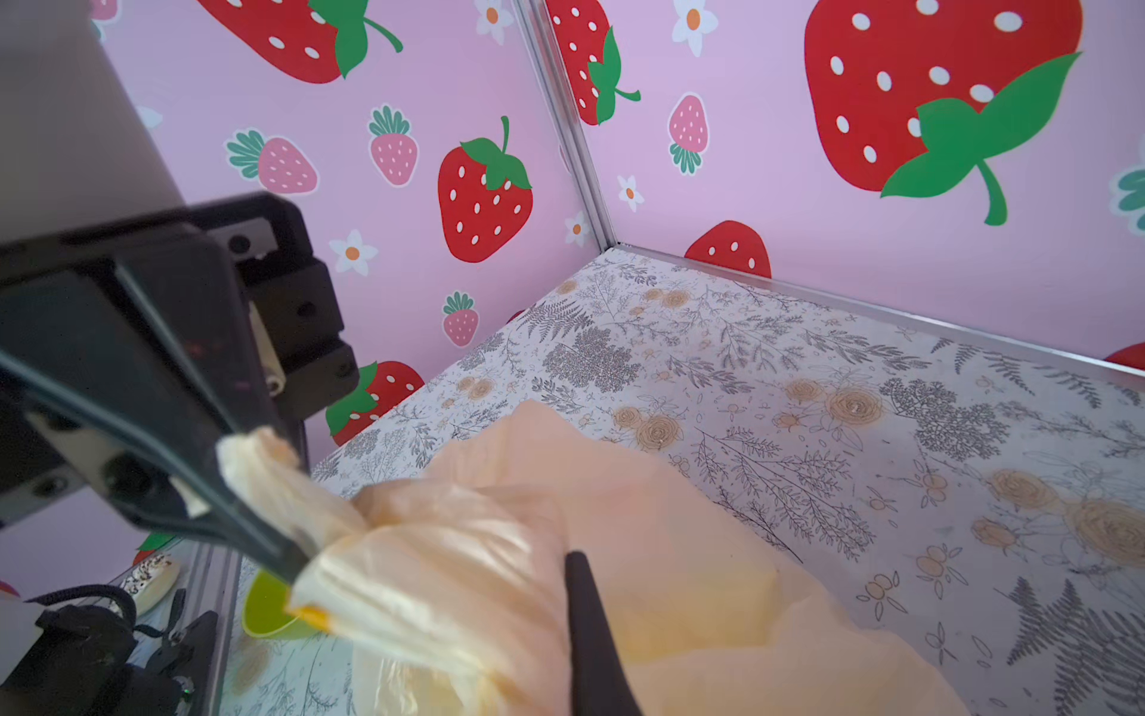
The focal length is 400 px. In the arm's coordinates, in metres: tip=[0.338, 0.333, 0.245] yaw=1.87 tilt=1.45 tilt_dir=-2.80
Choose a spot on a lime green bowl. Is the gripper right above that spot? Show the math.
Lime green bowl: at (268, 622)
Going straight down, the gripper lands: below the image
Error right in the image ~ -0.371 m
Error up in the image ~ 0.132 m
Image right, in the arm's axes = (cos(yaw), sin(yaw)) = (cos(1.87), sin(1.87)) = (-0.295, 0.956)
Image up, in the arm's axes = (-sin(yaw), cos(yaw)) = (-0.956, -0.295)
Move = error right * image right + error up * image up = -0.371 * (-0.295, 0.956) + 0.132 * (-0.956, -0.295) = (-0.017, -0.394) m
Target = tip + move = (0.338, 0.333) + (-0.017, -0.394) = (0.321, -0.061) m
Length of the move = sqrt((-0.017)**2 + (-0.394)**2) = 0.394 m
Lined up (within 0.02 m)? 0.394 >= 0.02, so no
